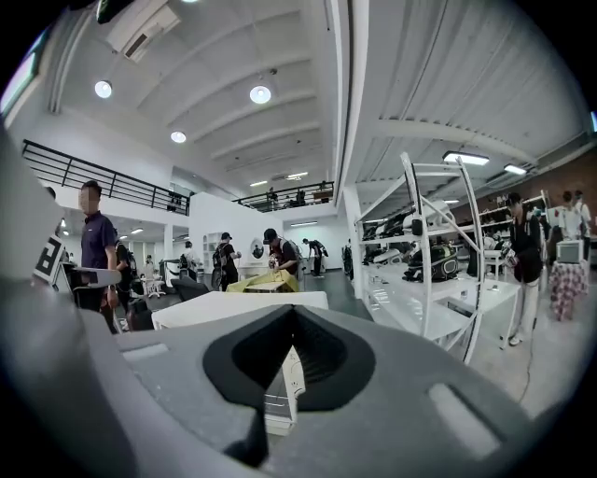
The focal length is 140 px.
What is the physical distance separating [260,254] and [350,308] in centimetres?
272.0

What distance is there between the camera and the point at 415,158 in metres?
2.02

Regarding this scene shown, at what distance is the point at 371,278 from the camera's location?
8.921 feet

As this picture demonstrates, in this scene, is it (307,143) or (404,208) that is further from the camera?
(307,143)

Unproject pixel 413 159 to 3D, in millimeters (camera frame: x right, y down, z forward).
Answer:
(2296, -1505, 2060)

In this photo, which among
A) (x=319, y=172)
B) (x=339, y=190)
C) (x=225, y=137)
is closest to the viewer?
(x=339, y=190)

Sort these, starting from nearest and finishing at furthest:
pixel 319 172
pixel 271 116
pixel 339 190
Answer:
pixel 339 190, pixel 271 116, pixel 319 172

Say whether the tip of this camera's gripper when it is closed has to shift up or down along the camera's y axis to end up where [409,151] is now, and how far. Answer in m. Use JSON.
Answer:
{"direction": "up", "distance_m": 1.550}

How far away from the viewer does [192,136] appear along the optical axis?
14.425 ft

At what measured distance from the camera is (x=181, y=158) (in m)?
4.55

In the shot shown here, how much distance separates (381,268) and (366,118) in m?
1.84

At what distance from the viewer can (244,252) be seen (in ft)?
13.35

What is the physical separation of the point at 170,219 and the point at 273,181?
605.8 centimetres

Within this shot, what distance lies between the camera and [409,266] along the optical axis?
1.06m

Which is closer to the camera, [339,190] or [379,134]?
[379,134]

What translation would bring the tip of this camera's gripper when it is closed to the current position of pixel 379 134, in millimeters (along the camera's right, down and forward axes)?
(1018, -1283, 1233)

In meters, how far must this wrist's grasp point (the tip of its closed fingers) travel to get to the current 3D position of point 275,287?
1.59

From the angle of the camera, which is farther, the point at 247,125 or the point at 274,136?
the point at 274,136

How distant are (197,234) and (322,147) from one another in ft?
21.30

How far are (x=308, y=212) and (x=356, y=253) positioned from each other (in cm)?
293.8

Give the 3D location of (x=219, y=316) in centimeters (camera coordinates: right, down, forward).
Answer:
(-16.8, 17.8, 26.6)

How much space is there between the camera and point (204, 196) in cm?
460.3

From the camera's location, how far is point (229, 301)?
37.2 cm

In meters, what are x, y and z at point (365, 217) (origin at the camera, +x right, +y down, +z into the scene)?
(1.130, -0.302, 2.143)

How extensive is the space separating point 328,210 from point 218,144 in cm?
566.0

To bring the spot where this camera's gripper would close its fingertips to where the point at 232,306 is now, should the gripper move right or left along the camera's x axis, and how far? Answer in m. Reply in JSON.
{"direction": "left", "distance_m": 0.157}

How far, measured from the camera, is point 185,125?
370.5cm
